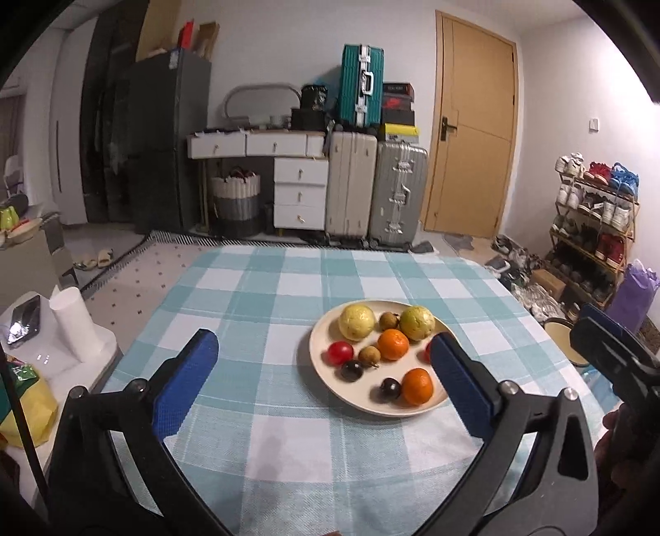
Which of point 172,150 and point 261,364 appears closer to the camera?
point 261,364

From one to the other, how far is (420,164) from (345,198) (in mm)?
683

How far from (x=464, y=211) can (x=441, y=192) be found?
0.400 m

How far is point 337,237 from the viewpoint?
7.125ft

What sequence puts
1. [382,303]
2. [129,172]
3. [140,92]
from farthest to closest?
[129,172] > [140,92] > [382,303]

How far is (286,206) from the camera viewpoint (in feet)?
6.857

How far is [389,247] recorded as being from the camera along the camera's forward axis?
2135 mm

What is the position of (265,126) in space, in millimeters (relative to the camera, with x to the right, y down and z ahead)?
(-533, -1203, 2053)

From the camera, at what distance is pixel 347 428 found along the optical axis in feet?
0.879

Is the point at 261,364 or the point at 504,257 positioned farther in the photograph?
the point at 504,257

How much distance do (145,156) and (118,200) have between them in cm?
74.1

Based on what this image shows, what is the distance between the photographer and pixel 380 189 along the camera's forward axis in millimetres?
1971

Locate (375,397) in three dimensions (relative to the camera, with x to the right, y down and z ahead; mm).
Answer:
(71, 193, 310)

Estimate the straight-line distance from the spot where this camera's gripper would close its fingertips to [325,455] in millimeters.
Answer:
220

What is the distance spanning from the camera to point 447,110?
2115 mm

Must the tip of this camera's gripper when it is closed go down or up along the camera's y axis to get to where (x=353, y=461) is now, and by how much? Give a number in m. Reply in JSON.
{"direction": "down", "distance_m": 0.202}

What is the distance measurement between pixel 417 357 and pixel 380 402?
0.116 metres

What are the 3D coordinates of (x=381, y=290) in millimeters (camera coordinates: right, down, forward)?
(129, 72, 563)

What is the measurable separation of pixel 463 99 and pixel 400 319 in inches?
110.71

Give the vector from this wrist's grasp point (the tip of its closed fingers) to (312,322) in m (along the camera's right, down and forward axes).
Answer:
(-0.022, 0.082, 0.325)

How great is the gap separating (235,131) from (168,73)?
36.79 inches

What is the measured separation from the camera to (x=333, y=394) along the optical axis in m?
0.317

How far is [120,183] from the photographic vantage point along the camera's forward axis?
201.5 cm

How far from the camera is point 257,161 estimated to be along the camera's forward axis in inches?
81.92

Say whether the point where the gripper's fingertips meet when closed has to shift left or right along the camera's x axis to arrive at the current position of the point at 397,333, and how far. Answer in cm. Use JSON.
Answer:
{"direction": "right", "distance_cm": 11.6}

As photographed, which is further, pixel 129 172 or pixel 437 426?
pixel 129 172

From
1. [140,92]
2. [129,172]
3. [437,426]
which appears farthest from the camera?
[129,172]
